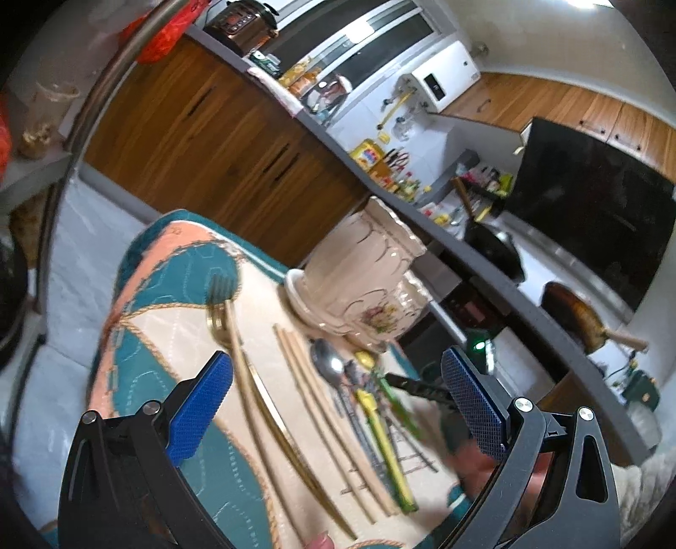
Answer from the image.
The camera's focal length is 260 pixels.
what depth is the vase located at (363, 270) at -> About 25 centimetres
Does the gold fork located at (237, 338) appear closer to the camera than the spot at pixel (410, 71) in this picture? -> Yes
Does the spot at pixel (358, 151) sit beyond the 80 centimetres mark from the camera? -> Yes
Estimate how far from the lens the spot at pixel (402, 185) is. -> About 142 centimetres
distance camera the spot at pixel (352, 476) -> About 15 centimetres
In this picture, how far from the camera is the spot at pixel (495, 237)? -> About 82 centimetres
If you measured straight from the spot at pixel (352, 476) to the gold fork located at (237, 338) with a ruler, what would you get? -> About 14 centimetres
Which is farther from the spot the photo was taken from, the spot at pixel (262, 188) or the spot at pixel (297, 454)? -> The spot at pixel (262, 188)
